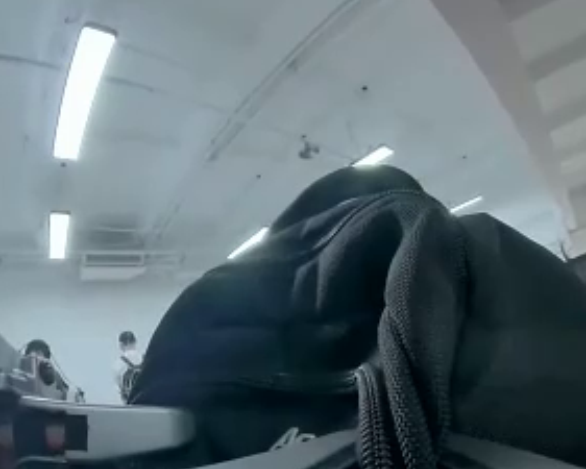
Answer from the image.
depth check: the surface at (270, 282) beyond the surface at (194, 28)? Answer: No
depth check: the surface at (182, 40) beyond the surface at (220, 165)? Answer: No
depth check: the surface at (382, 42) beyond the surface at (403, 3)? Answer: Yes
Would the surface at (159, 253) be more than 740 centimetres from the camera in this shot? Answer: No
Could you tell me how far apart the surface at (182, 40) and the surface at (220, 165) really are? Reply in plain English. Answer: A string stretched from the surface at (182, 40) to the surface at (220, 165) would measure 200 centimetres.
